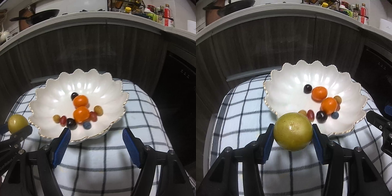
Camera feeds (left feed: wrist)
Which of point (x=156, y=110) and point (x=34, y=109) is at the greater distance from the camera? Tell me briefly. Probably point (x=156, y=110).
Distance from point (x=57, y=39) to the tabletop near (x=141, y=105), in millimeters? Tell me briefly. Roughly 546 mm in a straight line.
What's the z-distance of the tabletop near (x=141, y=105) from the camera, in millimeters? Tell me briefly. The depth is 291 mm.
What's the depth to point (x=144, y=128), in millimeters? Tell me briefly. Close to 225 mm.
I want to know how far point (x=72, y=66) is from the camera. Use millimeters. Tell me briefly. Maybe 555 mm.
